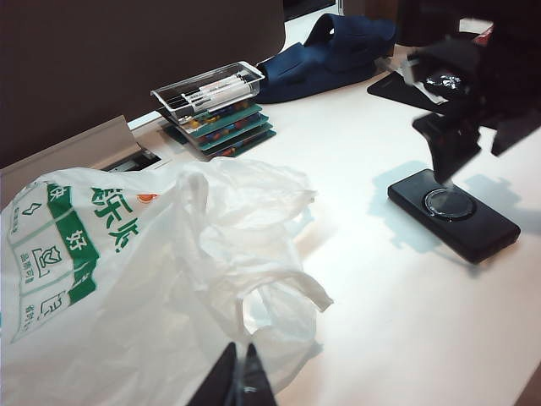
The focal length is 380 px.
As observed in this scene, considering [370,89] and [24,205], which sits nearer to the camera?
[24,205]

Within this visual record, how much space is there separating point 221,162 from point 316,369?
0.890 feet

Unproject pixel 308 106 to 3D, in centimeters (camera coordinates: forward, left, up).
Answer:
(71.8, -5.8, 18.3)

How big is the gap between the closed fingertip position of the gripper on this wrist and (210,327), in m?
0.221

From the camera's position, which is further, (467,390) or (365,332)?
(365,332)

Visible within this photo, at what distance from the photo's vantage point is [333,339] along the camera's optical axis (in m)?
0.361

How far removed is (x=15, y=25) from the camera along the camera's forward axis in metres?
0.530

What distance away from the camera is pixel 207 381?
0.266 feet

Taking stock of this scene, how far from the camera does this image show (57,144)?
635mm

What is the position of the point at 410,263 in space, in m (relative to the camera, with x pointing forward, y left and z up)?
(0.416, -0.143, -0.064)

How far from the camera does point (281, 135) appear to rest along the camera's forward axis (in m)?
0.651

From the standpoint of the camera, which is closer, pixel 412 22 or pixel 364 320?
pixel 364 320

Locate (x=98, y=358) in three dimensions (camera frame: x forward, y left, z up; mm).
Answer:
(256, 119, -102)

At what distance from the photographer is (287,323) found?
0.336 meters

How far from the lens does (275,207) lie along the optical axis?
432mm

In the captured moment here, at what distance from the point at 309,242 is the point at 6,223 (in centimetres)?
30.2

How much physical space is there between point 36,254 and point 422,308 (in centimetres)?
34.7

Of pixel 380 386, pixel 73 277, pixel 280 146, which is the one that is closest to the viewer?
pixel 73 277

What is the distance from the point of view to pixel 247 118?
25.17 inches

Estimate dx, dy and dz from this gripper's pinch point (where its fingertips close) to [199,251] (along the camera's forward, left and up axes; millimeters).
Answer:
(159, 43, 6)

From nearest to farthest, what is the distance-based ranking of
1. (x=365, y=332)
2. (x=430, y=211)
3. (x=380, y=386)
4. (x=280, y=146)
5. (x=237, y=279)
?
(x=237, y=279) → (x=380, y=386) → (x=365, y=332) → (x=430, y=211) → (x=280, y=146)

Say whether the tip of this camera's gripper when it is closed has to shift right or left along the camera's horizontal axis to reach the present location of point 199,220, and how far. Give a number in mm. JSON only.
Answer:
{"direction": "left", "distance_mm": 46}

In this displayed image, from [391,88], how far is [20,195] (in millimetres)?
614

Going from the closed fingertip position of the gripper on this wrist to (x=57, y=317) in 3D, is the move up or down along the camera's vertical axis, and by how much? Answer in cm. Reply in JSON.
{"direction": "down", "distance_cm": 3.9}

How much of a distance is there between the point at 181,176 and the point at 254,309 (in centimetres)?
13.1

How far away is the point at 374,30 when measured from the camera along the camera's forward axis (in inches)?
28.66

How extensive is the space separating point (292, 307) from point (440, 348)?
0.443 ft
